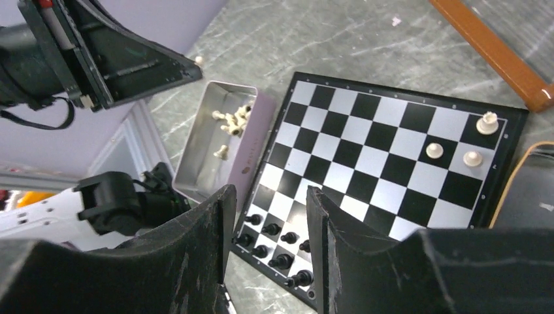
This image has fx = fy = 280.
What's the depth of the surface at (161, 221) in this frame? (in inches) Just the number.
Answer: 18.5
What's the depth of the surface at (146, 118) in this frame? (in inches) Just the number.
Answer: 24.7
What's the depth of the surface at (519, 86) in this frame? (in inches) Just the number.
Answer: 10.6
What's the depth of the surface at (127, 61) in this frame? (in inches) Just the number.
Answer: 9.4
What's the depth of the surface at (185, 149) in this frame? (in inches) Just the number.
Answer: 18.5
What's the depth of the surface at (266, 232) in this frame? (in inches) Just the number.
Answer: 14.9
